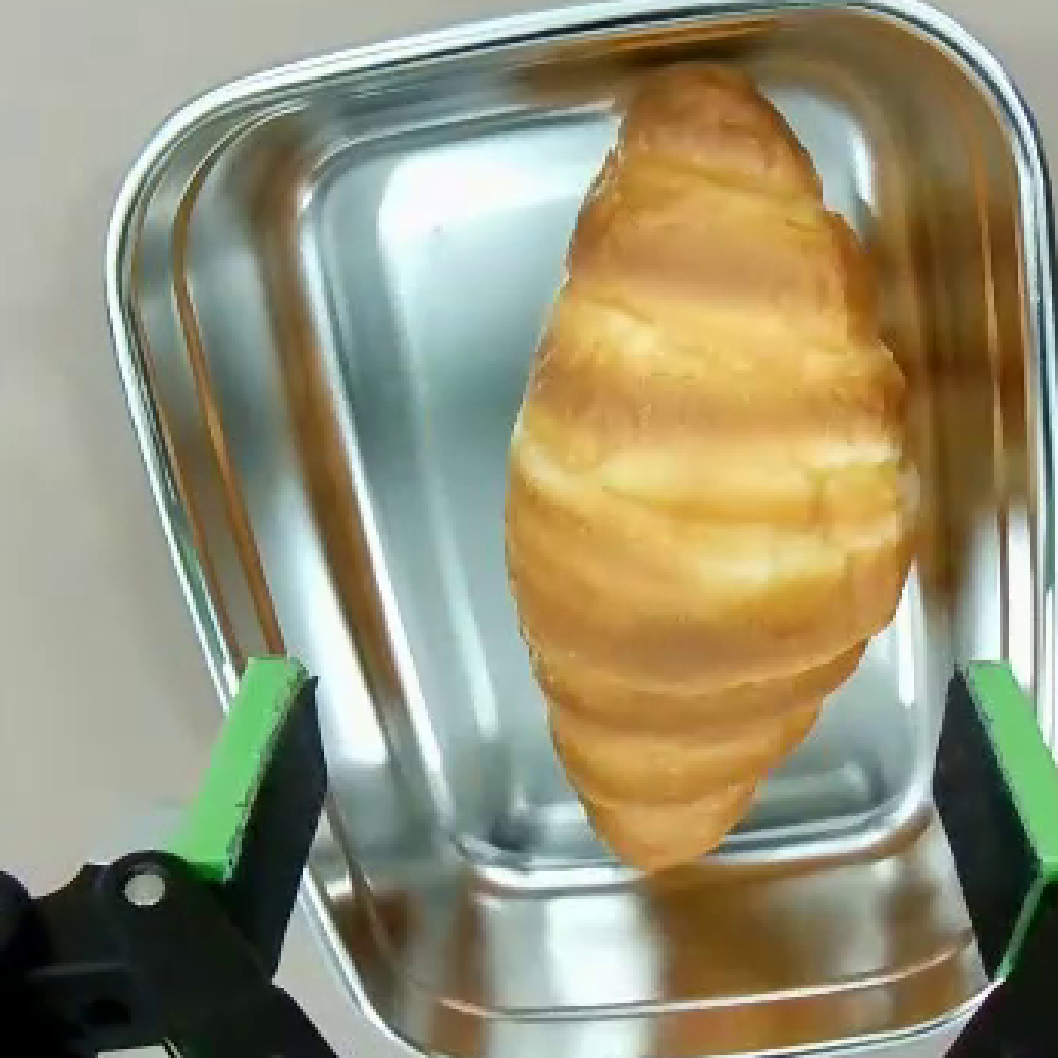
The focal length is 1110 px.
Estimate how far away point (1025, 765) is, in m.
0.107
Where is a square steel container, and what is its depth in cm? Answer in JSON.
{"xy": [252, 386], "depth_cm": 17.2}
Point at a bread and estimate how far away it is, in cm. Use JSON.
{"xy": [710, 460], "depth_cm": 16.0}
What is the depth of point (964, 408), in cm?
17.8
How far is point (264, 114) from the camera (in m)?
0.144
